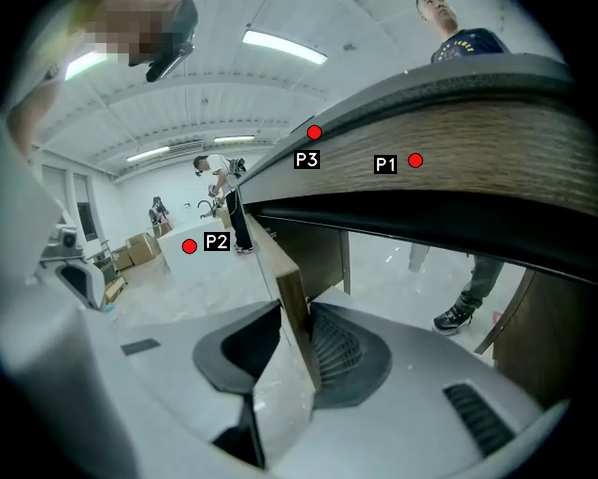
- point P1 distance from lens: 65 mm
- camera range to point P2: 1277 mm
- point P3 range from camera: 113 mm
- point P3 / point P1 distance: 89 mm
